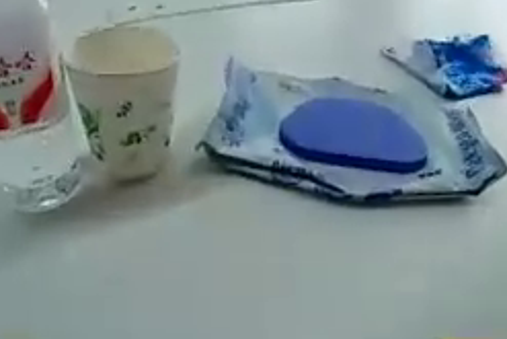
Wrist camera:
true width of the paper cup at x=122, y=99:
5.5 centimeters
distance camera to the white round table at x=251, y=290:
21.7 centimeters
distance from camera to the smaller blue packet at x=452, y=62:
42.4 centimeters
